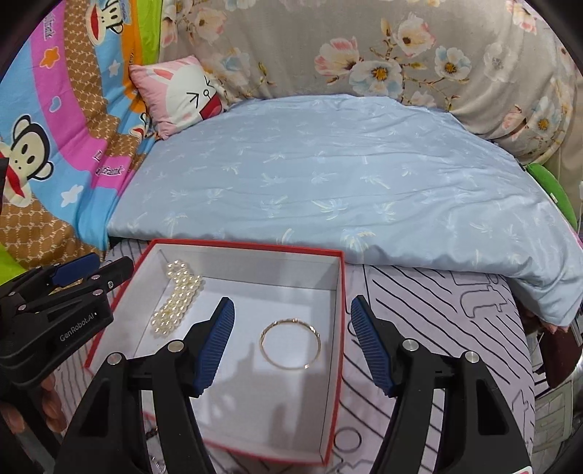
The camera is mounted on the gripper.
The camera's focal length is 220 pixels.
The range from the camera to the surface at (126, 166) is 418 mm.
The range from the camera to the surface at (320, 384) is 181 mm.
The range from the camera to the surface at (143, 238) is 317 mm.
The range from the camera to the surface at (379, 228) is 269 mm.
